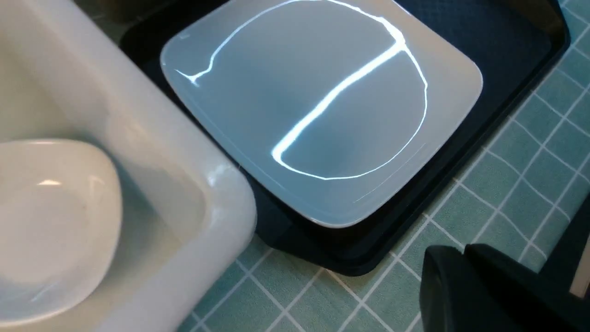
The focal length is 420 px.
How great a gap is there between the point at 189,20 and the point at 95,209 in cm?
19.8

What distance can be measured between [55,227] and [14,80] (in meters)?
0.142

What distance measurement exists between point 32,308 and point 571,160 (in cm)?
47.4

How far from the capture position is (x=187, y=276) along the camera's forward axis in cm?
18.3

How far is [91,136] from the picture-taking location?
318 millimetres

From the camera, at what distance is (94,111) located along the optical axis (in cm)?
25.9

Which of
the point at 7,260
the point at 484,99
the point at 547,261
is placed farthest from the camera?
the point at 484,99

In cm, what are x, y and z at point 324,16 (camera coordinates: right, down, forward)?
(2.9, -15.8, 42.5)

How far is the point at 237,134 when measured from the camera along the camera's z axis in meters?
0.360

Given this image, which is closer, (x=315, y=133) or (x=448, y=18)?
(x=315, y=133)

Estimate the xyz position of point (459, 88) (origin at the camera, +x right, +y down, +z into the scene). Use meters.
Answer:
(0.155, -0.079, 0.396)

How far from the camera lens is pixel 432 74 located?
0.411 meters

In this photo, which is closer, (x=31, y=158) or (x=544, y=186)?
(x=31, y=158)

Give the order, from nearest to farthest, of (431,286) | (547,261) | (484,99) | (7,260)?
(431,286) → (7,260) → (547,261) → (484,99)

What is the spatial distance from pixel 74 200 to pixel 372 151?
246 mm

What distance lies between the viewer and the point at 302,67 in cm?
39.8

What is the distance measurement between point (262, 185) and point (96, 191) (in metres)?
0.128

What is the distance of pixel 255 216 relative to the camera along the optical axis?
0.202 metres

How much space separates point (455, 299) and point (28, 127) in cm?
36.5

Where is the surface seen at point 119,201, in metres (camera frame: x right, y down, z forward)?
(-0.136, 0.023, 0.320)

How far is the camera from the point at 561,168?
0.398m

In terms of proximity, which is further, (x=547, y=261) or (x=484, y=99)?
(x=484, y=99)

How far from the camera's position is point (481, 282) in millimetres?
95
